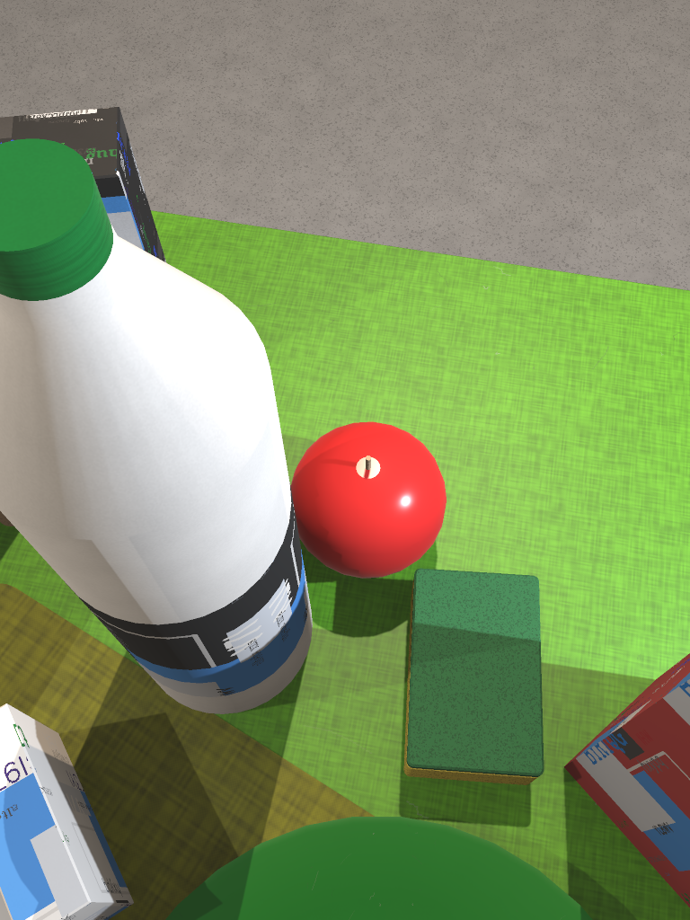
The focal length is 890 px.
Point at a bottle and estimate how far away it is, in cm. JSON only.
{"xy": [144, 444], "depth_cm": 21.8}
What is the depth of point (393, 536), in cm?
41.6
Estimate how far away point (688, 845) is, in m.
0.349
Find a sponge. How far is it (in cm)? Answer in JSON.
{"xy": [474, 677], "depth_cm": 41.0}
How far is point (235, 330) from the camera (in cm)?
24.3
